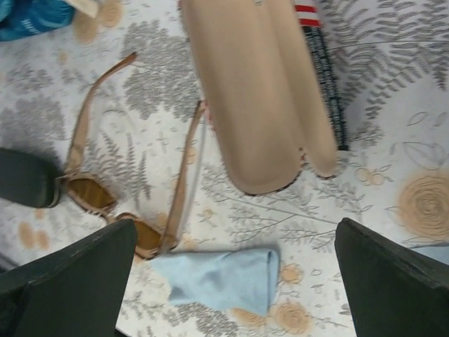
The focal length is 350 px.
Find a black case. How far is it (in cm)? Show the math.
Pixel: (17, 176)
Opposite edges: (13, 201), (25, 153)
Size in pixels = sqrt((25 - 13)**2 + (201 - 153)**2) = 49 px
Physical size ~ 6.3 cm
Depth = focal length * physical size / size in pixels = 350 * 6.3 / 49 = 45.0 cm
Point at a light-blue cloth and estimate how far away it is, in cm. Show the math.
Pixel: (223, 280)
Opposite edges: (209, 306), (215, 252)
Size in pixels = sqrt((215 - 209)**2 + (306 - 252)**2) = 54 px
Physical size ~ 4.9 cm
Depth = focal length * physical size / size in pixels = 350 * 4.9 / 54 = 31.8 cm
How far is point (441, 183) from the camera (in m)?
0.221
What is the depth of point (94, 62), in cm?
36.9
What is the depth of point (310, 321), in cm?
28.2
